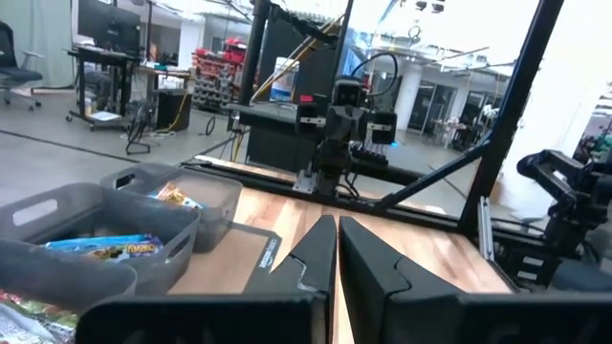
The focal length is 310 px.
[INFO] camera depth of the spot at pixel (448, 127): 3.78 m
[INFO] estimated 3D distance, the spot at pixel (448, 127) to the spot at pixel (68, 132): 4.07 m
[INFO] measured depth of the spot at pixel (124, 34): 3.52 m
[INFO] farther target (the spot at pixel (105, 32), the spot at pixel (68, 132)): The spot at pixel (105, 32)
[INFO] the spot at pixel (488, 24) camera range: 3.37 m
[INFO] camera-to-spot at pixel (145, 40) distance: 3.94 m
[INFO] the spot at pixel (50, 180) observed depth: 2.06 m
